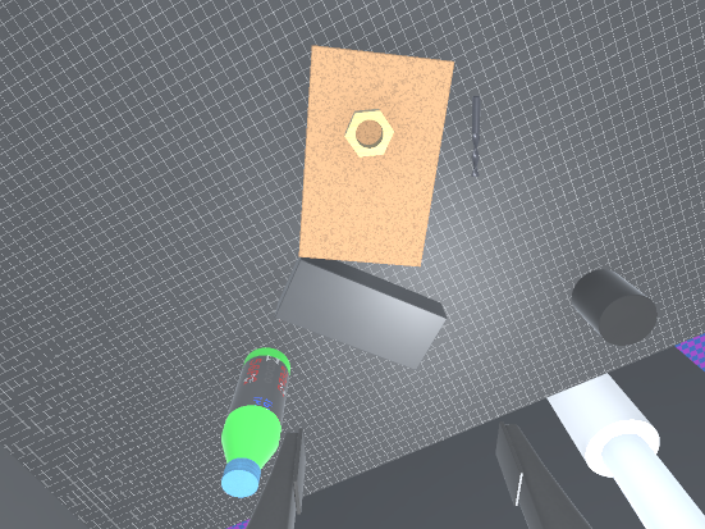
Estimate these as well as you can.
| the spot at pixel 427,82/the bottle at 253,420 farther from lens | the bottle at 253,420 |
| deeper object, the cylinder at 614,308 vs the box at 372,187 | the cylinder |
| depth reading for the nut at 379,144 | 363 millimeters |
| depth at the spot at pixel 695,103 | 445 millimeters |
| depth at the spot at pixel 413,519 | 868 millimeters |
